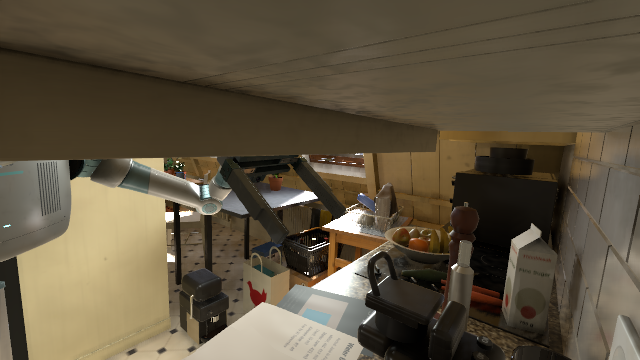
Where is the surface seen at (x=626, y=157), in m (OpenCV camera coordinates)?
(0.414, -0.030, 0.375)

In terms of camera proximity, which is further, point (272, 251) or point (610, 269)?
point (272, 251)

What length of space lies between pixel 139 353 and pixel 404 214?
83.45 inches

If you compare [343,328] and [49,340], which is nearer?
[343,328]

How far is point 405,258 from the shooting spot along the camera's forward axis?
106.6cm

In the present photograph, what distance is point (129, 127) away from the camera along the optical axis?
0.165 meters

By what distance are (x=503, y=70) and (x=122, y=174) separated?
1.037 m

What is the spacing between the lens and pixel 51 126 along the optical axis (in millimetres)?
139

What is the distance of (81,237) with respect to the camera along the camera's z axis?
1.512 metres

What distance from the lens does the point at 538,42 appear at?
9.4cm

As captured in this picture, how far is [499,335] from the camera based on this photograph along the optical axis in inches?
26.01

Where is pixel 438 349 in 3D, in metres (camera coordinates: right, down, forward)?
(0.137, 0.196, 0.321)

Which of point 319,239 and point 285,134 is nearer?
point 285,134

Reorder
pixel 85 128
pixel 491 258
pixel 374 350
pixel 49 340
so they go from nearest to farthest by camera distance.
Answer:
pixel 85 128, pixel 374 350, pixel 491 258, pixel 49 340

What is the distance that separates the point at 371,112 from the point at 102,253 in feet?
6.192

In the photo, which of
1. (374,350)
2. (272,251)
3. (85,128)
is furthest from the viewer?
(272,251)

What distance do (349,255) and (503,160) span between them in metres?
1.701

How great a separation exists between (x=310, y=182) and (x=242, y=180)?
14.4 centimetres

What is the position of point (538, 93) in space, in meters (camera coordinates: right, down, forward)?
(0.142, -0.056, 0.180)

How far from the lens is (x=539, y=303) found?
65.5 cm

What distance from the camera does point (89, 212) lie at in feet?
5.007

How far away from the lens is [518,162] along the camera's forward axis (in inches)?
51.31

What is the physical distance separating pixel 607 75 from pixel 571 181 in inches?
42.22
